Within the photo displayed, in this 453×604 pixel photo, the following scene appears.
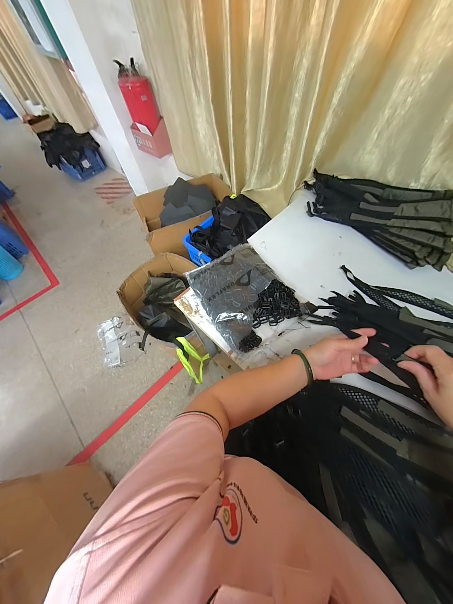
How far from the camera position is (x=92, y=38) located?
3.707 feet

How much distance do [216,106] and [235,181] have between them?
1.073 ft

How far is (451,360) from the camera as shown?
0.277 m

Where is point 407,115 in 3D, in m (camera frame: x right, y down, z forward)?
(0.542, -0.557, 0.604)

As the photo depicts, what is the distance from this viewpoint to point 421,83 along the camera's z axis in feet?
1.794

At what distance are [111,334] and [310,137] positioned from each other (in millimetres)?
1549

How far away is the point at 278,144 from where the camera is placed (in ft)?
3.014

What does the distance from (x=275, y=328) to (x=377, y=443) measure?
32.7cm

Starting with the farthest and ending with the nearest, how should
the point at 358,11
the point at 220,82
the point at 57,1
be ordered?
1. the point at 57,1
2. the point at 220,82
3. the point at 358,11

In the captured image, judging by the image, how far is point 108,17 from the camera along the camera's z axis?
3.614 ft

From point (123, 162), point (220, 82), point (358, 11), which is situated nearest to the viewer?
point (358, 11)

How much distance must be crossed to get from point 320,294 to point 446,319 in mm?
327

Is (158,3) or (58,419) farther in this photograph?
(58,419)

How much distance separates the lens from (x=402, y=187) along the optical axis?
740 millimetres

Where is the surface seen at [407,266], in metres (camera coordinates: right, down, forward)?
(0.594, -0.115, 0.660)

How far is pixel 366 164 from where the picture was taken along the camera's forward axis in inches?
29.91

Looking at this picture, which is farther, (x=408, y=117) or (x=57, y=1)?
(x=57, y=1)

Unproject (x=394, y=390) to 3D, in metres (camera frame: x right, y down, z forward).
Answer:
(0.397, 0.209, 0.477)

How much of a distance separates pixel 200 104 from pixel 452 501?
1.679m

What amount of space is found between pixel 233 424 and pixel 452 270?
82.9 centimetres

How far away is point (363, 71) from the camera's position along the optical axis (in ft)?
2.055

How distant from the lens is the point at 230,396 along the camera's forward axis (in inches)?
14.32

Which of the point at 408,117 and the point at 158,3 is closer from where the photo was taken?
the point at 408,117
